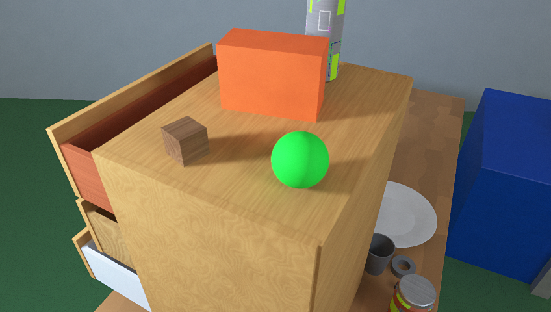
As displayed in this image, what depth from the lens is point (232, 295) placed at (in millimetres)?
440

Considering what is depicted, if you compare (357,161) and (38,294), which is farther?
(38,294)

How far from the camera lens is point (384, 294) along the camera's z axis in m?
0.877

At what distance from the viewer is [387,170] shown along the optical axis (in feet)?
2.090

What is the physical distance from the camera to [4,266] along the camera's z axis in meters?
2.008

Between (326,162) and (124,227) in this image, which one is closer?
(326,162)

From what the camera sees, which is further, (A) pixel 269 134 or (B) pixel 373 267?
(B) pixel 373 267

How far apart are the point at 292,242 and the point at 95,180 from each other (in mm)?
305

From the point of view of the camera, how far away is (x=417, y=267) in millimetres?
937

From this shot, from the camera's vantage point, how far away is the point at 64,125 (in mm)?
482

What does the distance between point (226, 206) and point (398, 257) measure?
0.721 meters

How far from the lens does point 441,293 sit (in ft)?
6.249

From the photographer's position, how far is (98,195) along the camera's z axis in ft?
1.676

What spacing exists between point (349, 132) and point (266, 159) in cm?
11.3

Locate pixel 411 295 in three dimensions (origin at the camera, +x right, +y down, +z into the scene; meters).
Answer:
(0.268, 0.274, 0.723)

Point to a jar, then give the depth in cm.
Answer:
[412,295], 72.3 cm

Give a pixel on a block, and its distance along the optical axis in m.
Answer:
(186,140), 0.380 m

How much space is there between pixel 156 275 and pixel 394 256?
2.160ft

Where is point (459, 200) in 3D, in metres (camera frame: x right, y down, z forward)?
(1.015, 0.246, 2.034)
